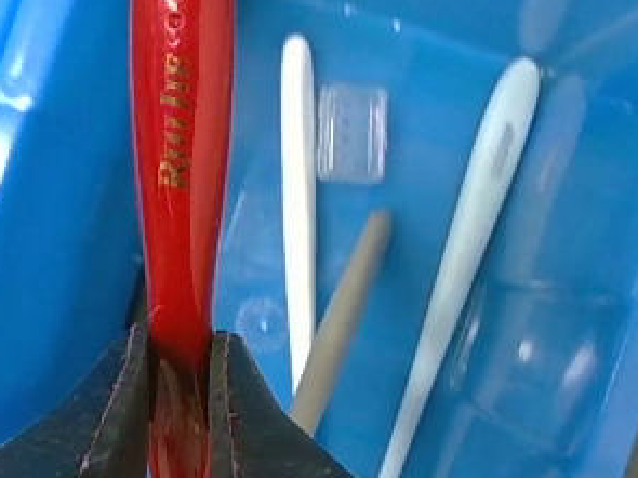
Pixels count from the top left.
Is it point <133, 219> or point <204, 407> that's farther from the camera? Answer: point <133, 219>
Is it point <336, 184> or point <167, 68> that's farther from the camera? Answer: point <336, 184>
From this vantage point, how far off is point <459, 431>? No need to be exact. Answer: 27 cm
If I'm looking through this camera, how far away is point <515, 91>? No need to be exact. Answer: 28 cm
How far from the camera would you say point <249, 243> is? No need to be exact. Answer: 28 cm
